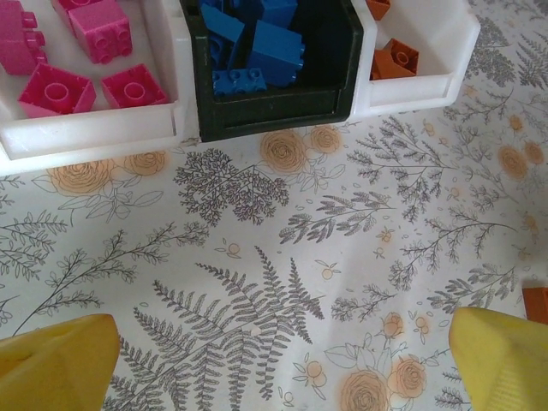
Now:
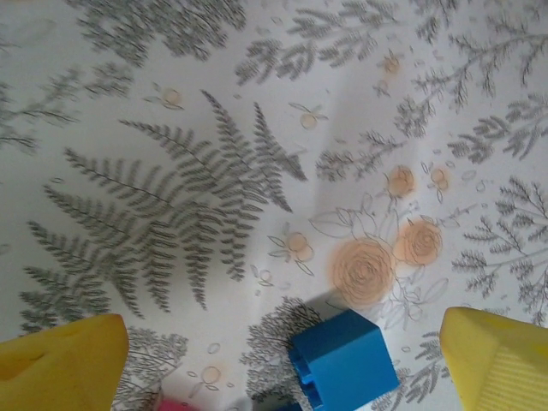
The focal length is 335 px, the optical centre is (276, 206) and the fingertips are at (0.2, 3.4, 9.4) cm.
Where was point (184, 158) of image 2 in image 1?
[237, 295]
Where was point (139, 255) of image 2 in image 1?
[194, 371]
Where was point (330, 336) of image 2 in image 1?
out of view
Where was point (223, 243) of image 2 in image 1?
[258, 366]
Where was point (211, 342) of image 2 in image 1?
out of view
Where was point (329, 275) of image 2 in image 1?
[338, 400]
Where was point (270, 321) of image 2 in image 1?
out of view
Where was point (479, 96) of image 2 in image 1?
[448, 262]
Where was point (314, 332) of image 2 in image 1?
out of view
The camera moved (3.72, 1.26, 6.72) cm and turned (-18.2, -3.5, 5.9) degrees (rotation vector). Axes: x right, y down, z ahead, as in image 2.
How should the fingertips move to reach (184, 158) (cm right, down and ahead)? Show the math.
Match in image 1: (237, 295)
Lens distortion: small
Without the rotation = (237, 295) rotated by (18.2, 3.5, -5.9) degrees = (262, 189)
Disparity in x = 262 − 184 = 78 px
Pixels from centre = 262 − 276 = -14 px
Depth = (focal length × move right − pixels from centre × move ahead) / disparity = (335 × 3.72 − (-14) × 6.72) / 78 = (1246.2 − (-94.08)) / 78 = 1340.28 / 78 = 17.2 cm
Right of the camera = (x − centre x) × depth / focal length = (184 − 276) × 17.2 / 335 = -4.7 cm
Down from the camera = (y − centre y) × depth / focal length = (158 − 206) × 17.2 / 335 = -2.5 cm
From the fingertips = (right, down, depth) − fingertips = (-4.7, -2.5, 17.2) − (0.2, 3.4, 9.4) = (-4.9, -5.9, 7.8) cm
Between the fingers? no
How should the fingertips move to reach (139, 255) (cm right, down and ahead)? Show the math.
Match in image 1: (194, 371)
Lens distortion: small
Without the rotation = (194, 371) rotated by (18.2, 3.5, -5.9) degrees = (233, 258)
Disparity in x = 233 − 139 = 94 px
Pixels from centre = 233 − 276 = -43 px
Depth = (focal length × move right − pixels from centre × move ahead) / disparity = (335 × 3.72 − (-43) × 6.72) / 94 = (1246.2 − (-288.96)) / 94 = 1535.16 / 94 = 16.3 cm
Right of the camera = (x − centre x) × depth / focal length = (139 − 276) × 16.3 / 335 = -6.7 cm
Down from the camera = (y − centre y) × depth / focal length = (255 − 206) × 16.3 / 335 = 2.4 cm
From the fingertips = (right, down, depth) − fingertips = (-6.7, 2.4, 16.3) − (0.2, 3.4, 9.4) = (-6.9, -1.0, 6.9) cm
Between the fingers? no
